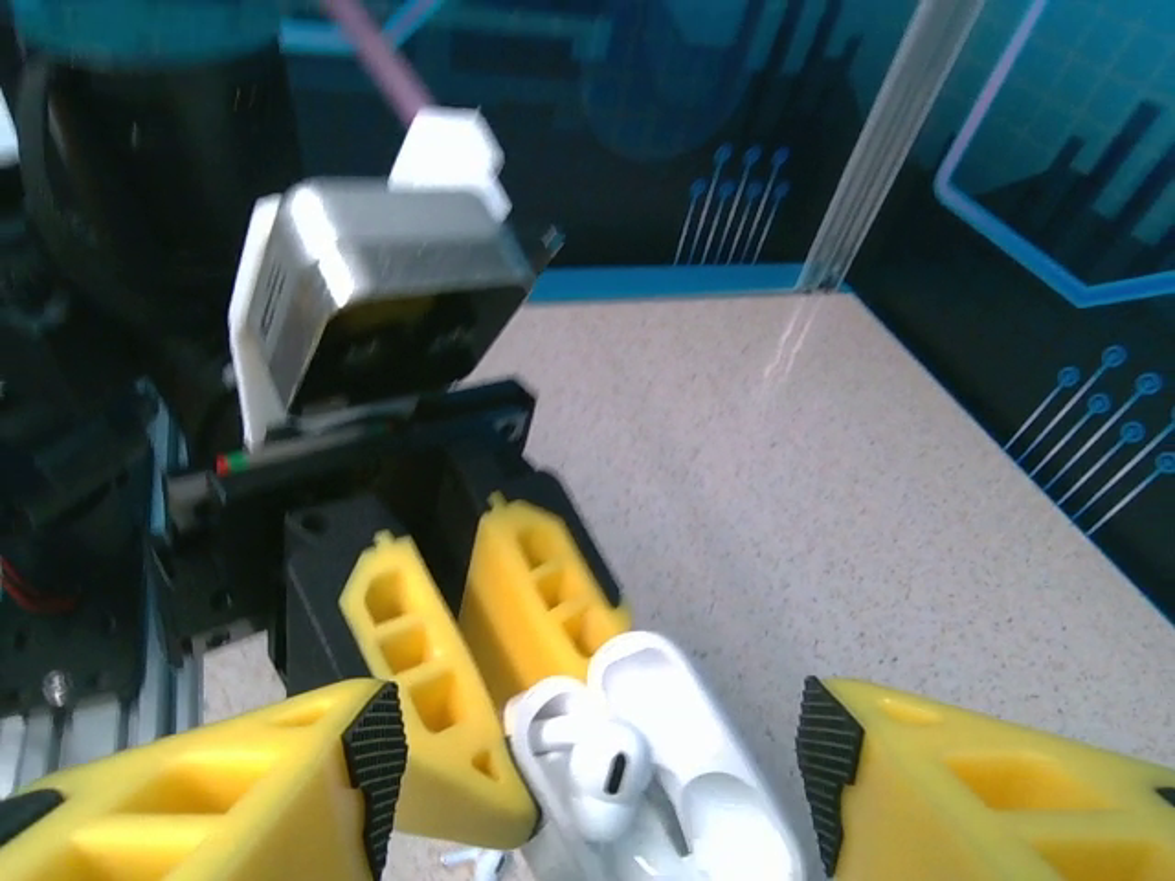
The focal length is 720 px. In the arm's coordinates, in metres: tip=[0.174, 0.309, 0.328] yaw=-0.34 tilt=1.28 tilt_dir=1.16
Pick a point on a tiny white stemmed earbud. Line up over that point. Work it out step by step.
Tiny white stemmed earbud: pixel (592, 757)
Going straight down, the gripper lands at: (530, 866)
Offset right in the picture ≈ 0.008 m
Offset up in the picture ≈ 0.013 m
Picture right, in the arm's axes = (cos(yaw), sin(yaw)) = (cos(-0.34), sin(-0.34)) = (0.943, -0.333)
Picture up, in the arm's axes = (-sin(yaw), cos(yaw)) = (0.333, 0.943)
Move = offset right × picture right + offset up × picture up = 0.008 × (0.943, -0.333) + 0.013 × (0.333, 0.943) = (0.012, 0.010) m
Target = tip + move = (0.174, 0.309) + (0.012, 0.010) = (0.186, 0.319) m
Length of the move = √(0.012² + 0.010²) = 0.016 m
Lined up before moving (within 0.02 m)? 0.016 < 0.02, so yes
